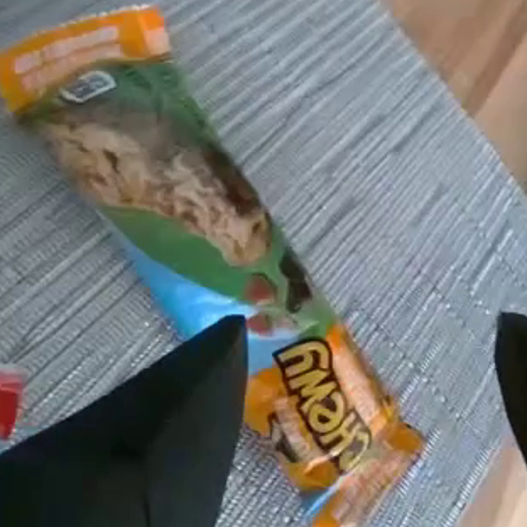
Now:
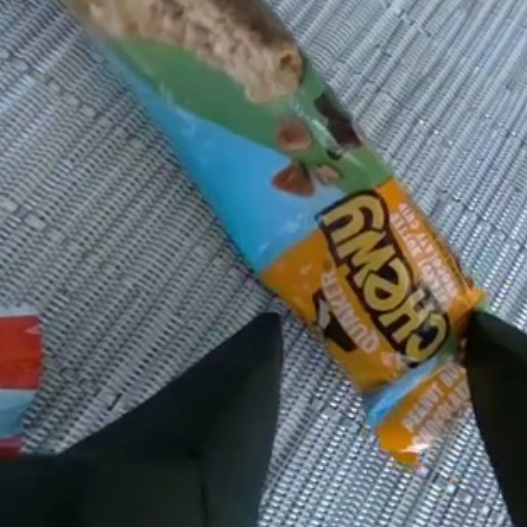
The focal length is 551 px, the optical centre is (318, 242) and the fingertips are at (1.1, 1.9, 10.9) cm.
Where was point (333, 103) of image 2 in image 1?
[295, 262]
